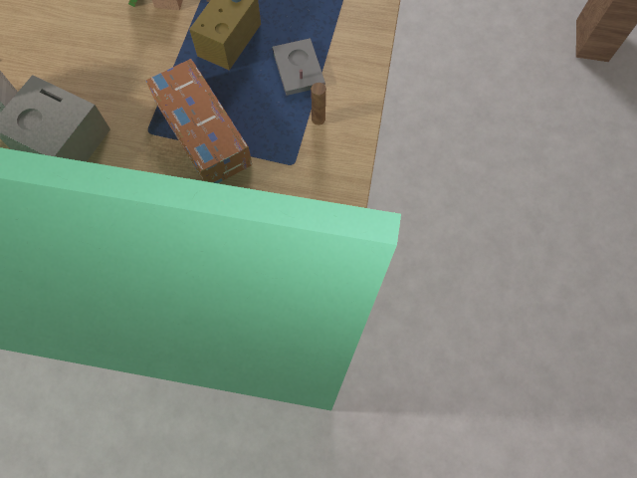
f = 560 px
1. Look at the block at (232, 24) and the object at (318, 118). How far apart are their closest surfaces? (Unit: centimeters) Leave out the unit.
17.2
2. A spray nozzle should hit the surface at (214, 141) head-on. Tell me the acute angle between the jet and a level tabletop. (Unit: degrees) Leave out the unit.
90
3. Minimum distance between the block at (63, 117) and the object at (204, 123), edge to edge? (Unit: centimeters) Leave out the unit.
8.7
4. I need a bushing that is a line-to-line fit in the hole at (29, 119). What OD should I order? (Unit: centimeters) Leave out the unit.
3.8
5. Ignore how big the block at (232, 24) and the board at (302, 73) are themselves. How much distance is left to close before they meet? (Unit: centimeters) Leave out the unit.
4.7
